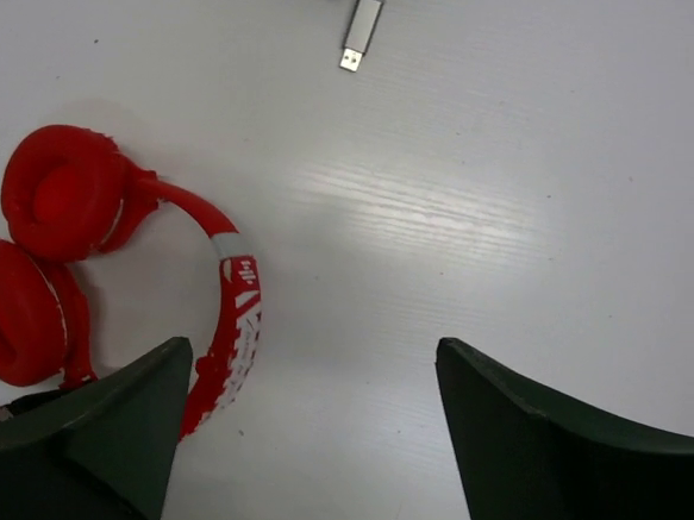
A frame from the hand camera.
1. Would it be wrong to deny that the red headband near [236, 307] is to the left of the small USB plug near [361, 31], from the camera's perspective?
yes
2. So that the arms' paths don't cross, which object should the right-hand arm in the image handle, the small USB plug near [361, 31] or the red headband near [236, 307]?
the small USB plug
